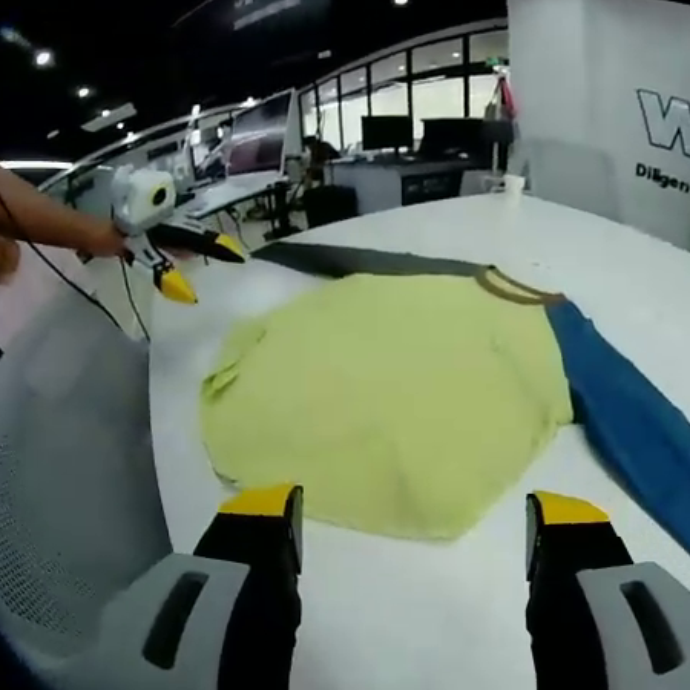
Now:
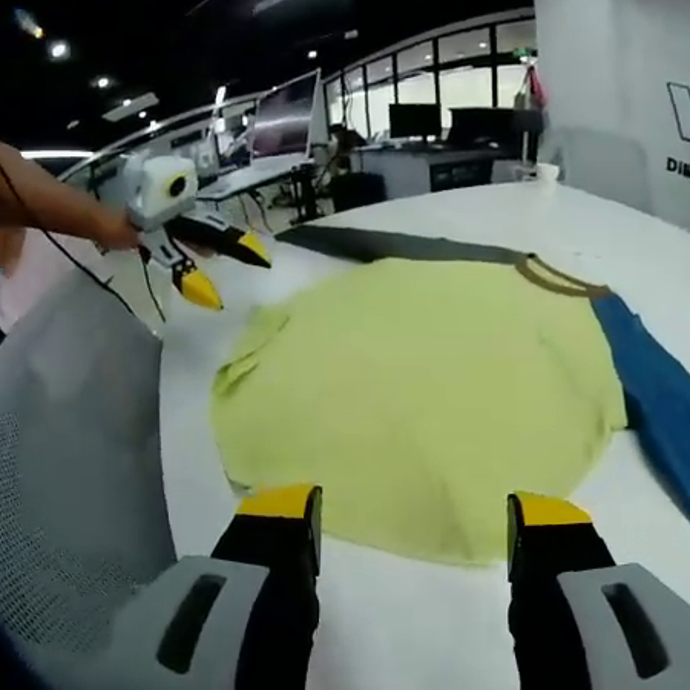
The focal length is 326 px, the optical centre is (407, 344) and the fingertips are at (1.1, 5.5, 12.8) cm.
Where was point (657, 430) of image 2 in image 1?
[603, 423]
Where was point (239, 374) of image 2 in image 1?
[224, 383]
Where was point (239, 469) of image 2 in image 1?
[226, 465]
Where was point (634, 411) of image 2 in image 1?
[580, 407]
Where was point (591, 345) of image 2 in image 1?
[543, 350]
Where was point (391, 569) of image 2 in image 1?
[362, 546]
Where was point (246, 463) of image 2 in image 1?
[232, 460]
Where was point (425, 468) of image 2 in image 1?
[393, 461]
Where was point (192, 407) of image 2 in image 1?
[180, 412]
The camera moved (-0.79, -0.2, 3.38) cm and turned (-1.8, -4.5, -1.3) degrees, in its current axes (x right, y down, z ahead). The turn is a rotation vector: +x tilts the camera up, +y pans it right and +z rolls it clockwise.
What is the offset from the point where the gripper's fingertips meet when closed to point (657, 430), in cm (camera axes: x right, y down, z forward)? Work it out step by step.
Match in image 1: (603, 423)
Lens distortion: too large to triangulate
Depth by eye ≈ 18.8 cm
Right of the camera ≈ 19.0 cm
Down from the camera ≈ 6.6 cm
From the fingertips = (right, down, depth) - fingertips = (19.0, 6.6, 18.8) - (1.1, 5.5, 12.8) = (17.9, 1.1, 6.0) cm
Between the fingers? no
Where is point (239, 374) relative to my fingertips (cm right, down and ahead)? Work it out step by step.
Match in image 1: (224, 383)
Lens distortion: too large to triangulate
Depth by eye ≈ 27.3 cm
Right of the camera ≈ -15.6 cm
Down from the camera ≈ 2.8 cm
From the fingertips = (right, down, depth) - fingertips = (-15.6, 2.8, 27.3) - (1.1, 5.5, 12.8) = (-16.7, -2.7, 14.5) cm
Between the fingers? no
